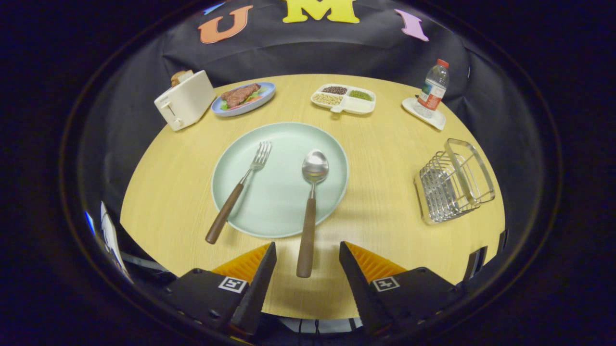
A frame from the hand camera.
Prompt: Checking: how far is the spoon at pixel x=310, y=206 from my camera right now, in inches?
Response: 7 in

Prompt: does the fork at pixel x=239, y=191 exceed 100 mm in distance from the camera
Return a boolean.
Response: true

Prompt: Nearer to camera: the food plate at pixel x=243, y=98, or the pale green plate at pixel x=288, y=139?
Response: the pale green plate

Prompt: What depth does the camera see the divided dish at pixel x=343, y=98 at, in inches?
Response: 13 in

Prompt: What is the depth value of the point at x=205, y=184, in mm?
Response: 236 mm

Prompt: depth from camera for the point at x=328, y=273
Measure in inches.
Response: 6 in

